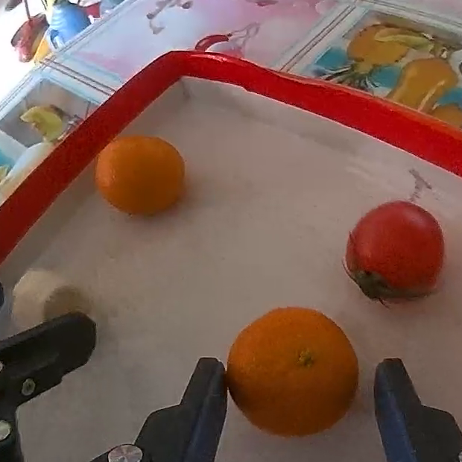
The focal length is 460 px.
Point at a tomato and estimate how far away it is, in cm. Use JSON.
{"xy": [396, 247], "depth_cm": 13.1}
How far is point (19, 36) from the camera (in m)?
1.739
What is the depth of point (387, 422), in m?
0.100
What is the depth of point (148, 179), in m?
0.163
